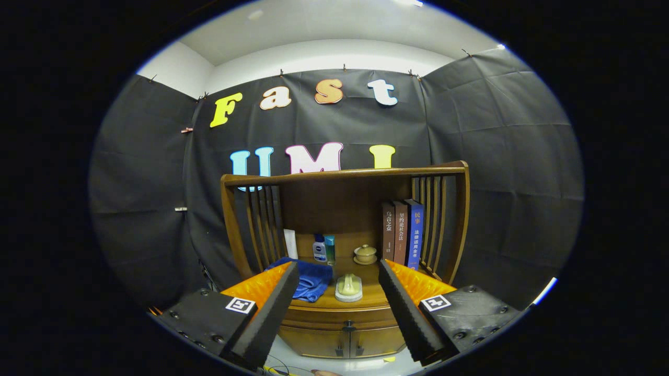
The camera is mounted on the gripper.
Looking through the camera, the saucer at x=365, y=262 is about 574 mm away.
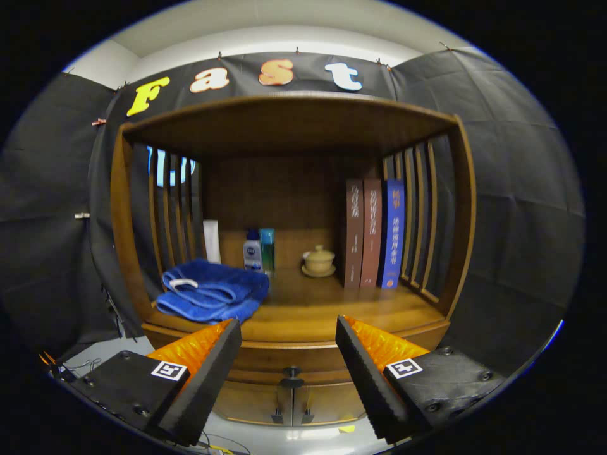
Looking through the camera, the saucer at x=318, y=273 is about 494 mm away.
